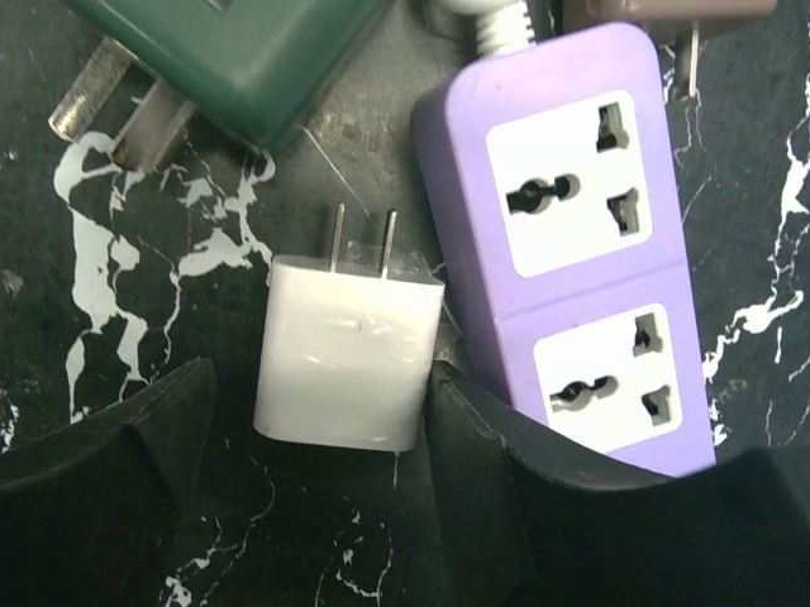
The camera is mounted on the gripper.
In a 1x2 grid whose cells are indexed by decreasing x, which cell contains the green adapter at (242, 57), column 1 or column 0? Column 1.
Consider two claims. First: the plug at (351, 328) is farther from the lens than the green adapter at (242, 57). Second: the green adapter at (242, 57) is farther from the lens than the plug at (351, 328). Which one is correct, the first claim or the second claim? The first claim.
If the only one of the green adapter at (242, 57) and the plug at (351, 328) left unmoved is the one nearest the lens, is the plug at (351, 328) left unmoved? No.
